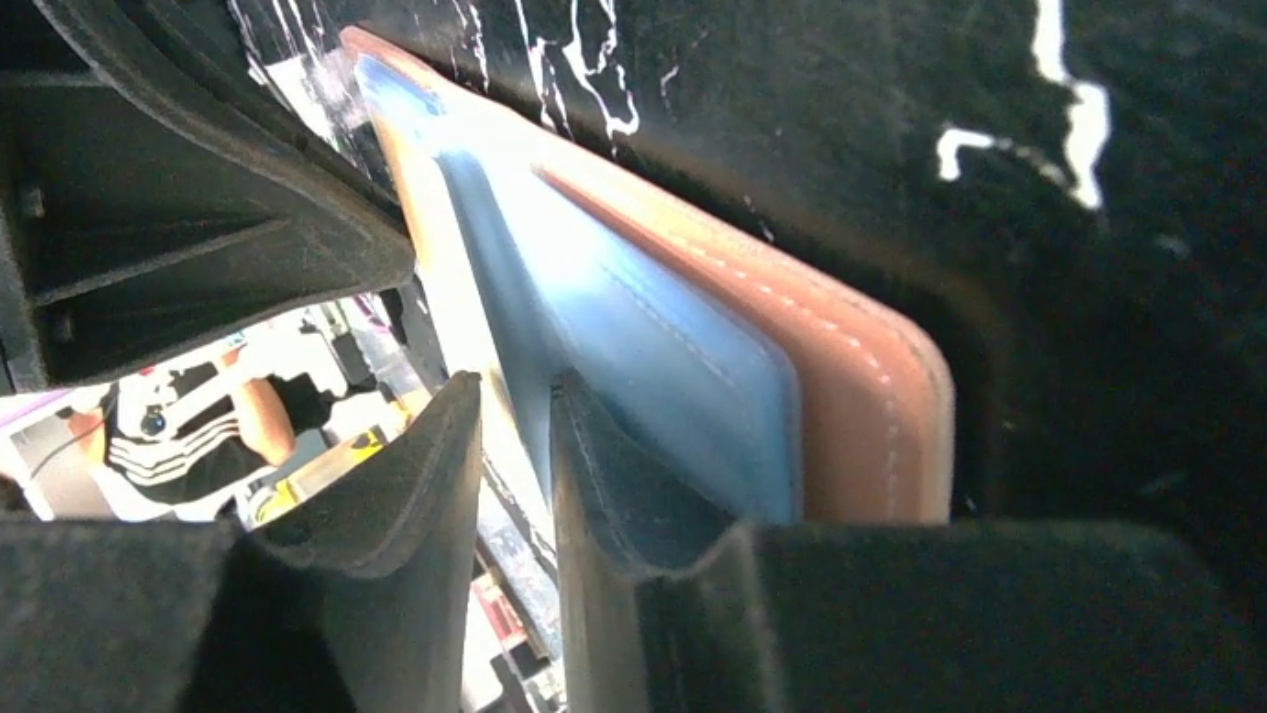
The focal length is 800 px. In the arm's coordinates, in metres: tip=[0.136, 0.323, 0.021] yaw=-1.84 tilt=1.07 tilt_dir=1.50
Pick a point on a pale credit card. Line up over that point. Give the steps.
Pale credit card: pixel (450, 246)
Spot straight below the gripper: (521, 378)
Error right in the image: about -0.025 m
Error up in the image: about 0.012 m
Image right, in the arm's axes = (cos(yaw), sin(yaw)) = (cos(-1.84), sin(-1.84)) = (-0.266, -0.964)
Image up, in the arm's axes = (-sin(yaw), cos(yaw)) = (0.964, -0.266)
Move = error right * image right + error up * image up = -0.025 * (-0.266, -0.964) + 0.012 * (0.964, -0.266) = (0.018, 0.021) m
New position = tip + move = (0.136, 0.323) + (0.018, 0.021) = (0.154, 0.344) m
Distance to move = sqrt(0.018^2 + 0.021^2) = 0.028 m
Lined up before moving (within 0.02 m)? 0.028 >= 0.02, so no
